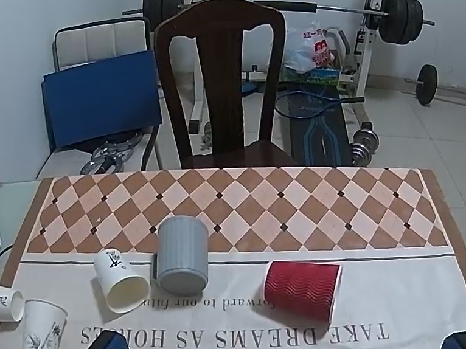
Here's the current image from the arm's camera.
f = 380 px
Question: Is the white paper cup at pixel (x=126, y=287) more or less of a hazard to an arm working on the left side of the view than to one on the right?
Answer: More

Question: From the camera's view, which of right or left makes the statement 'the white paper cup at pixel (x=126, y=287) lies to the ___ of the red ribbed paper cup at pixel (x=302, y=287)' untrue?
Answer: Right

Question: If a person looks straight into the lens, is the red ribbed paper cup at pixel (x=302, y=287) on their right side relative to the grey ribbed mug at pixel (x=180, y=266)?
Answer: No

